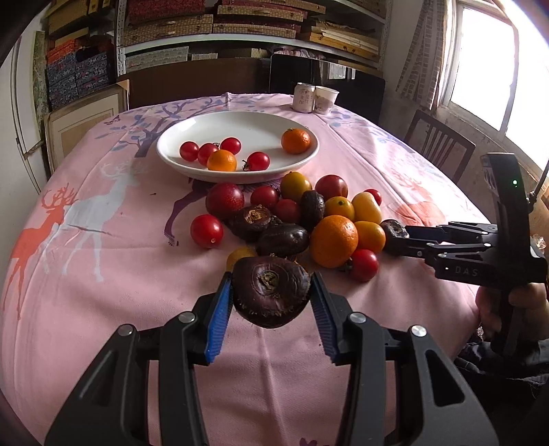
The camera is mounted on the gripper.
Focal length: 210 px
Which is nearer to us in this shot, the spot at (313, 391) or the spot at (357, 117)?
the spot at (313, 391)
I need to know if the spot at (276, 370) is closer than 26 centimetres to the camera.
yes
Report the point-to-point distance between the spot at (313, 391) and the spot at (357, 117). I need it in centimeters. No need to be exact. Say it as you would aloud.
seventy-one centimetres
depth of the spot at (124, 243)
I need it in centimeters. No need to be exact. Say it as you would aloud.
eighteen centimetres
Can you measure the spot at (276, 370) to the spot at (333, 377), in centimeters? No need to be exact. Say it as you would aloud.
four centimetres
